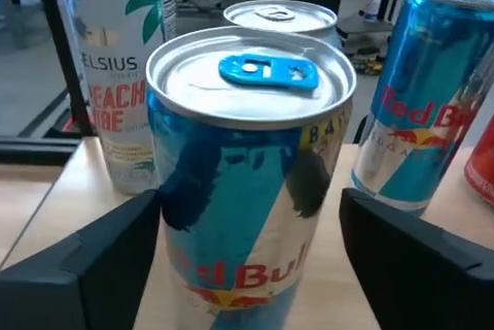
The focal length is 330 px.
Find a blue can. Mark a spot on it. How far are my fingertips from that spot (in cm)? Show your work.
Where the fingertips would meet: pixel (257, 206), depth ≈ 10.9 cm
Blue can: pixel (247, 172), depth ≈ 7.6 cm
Forward = object depth − fingertip depth = 7.6 − 10.9 = -3.3 cm
Right of the fingertips ≈ -0.5 cm
Down from the fingertips ≈ -1.3 cm
Straight-line distance = √(forward² + right² + down²) = √((-3.3)² + (-0.5)² + (-1.3)²) = 3.6 cm
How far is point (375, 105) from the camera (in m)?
0.194
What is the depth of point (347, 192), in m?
0.103
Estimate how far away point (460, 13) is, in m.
0.142
